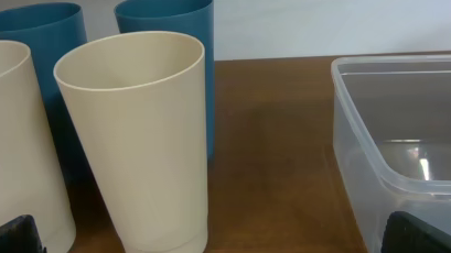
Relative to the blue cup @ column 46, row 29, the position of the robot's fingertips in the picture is lower.
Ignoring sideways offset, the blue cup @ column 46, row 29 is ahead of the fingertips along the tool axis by 210mm.
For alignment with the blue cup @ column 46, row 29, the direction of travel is left.
